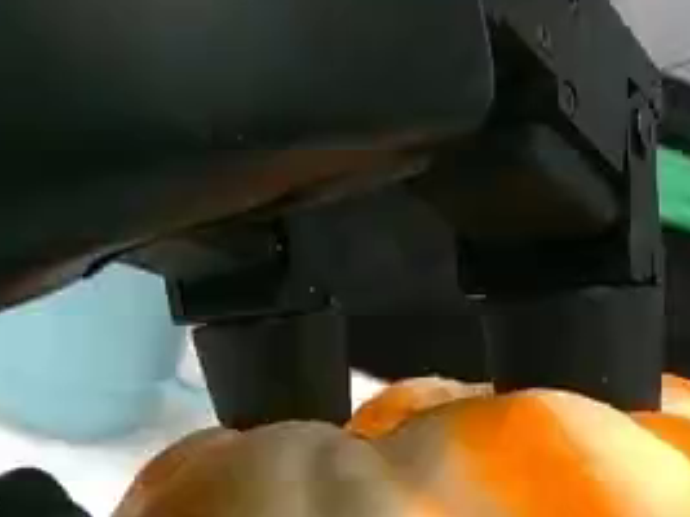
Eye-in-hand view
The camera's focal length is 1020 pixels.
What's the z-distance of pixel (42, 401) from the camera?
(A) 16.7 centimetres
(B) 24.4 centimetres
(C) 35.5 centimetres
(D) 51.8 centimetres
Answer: C
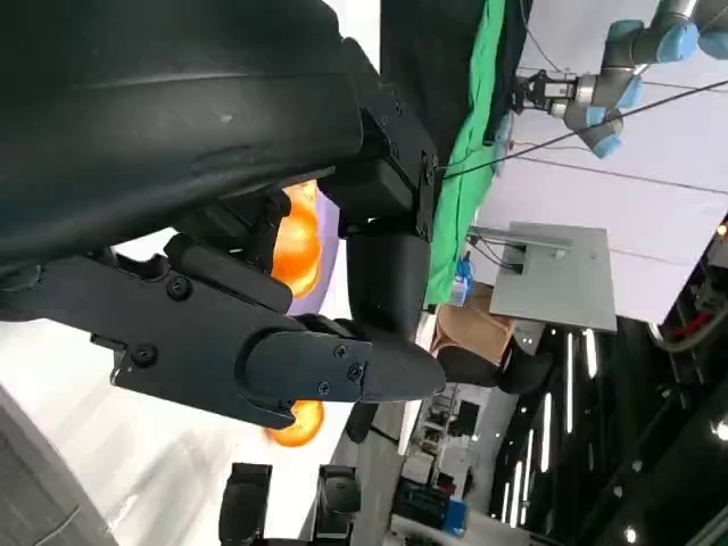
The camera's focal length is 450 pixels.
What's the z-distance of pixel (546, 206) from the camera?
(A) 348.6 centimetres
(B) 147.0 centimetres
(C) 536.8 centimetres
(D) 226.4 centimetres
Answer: D
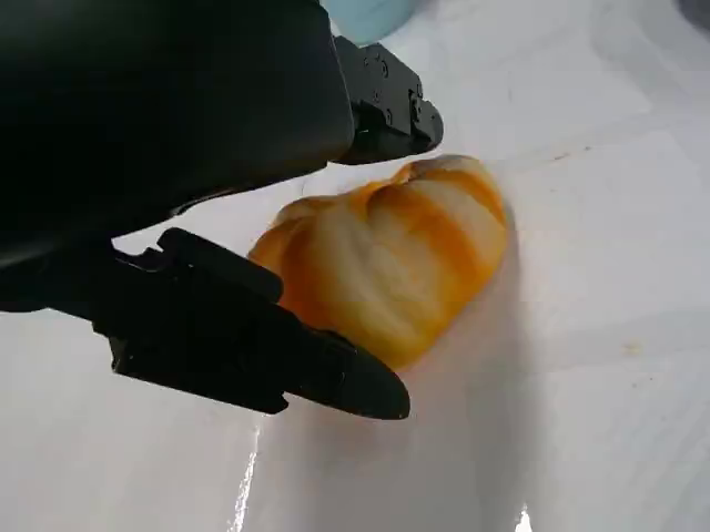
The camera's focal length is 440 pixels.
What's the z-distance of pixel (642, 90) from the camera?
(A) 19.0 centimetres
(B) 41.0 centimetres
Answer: A
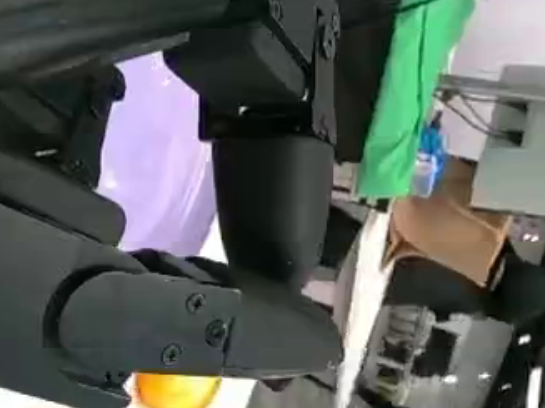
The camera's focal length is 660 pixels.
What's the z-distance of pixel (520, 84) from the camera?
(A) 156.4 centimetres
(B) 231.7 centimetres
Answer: A
